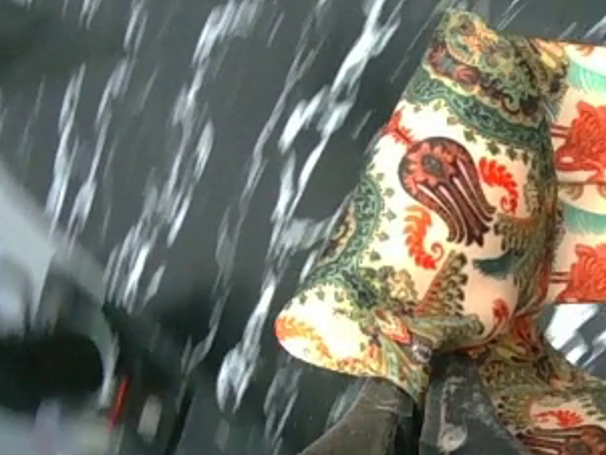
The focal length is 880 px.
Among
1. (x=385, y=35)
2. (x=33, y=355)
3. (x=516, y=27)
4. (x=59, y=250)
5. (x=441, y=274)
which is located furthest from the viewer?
(x=59, y=250)

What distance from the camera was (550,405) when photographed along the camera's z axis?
14.6 cm

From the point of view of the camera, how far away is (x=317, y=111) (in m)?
0.532

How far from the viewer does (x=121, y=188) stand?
0.686 metres

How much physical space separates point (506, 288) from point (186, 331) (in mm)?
502

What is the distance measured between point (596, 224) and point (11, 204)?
2.336ft

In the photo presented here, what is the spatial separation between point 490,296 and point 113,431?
0.592 m

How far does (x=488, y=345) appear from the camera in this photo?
0.466 ft

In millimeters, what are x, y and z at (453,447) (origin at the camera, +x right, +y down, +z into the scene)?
(17, 24, 94)

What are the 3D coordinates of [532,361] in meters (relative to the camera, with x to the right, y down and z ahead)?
(0.042, 0.025, 0.155)

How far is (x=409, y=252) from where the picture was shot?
0.445 ft

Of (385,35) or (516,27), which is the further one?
(385,35)

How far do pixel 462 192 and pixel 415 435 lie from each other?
4.9 cm

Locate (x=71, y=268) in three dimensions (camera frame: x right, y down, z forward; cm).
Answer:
(-17.8, 3.4, 73.8)

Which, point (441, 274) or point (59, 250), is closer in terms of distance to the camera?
point (441, 274)

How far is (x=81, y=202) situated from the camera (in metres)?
0.727

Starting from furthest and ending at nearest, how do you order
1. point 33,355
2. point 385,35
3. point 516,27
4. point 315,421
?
point 33,355
point 315,421
point 385,35
point 516,27

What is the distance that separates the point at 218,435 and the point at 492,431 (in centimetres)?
52.2

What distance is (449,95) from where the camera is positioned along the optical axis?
14.4 cm

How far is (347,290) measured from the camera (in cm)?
13.4

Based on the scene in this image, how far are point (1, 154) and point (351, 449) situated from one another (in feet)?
2.552

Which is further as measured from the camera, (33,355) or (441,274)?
(33,355)

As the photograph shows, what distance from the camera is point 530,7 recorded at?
0.422 meters
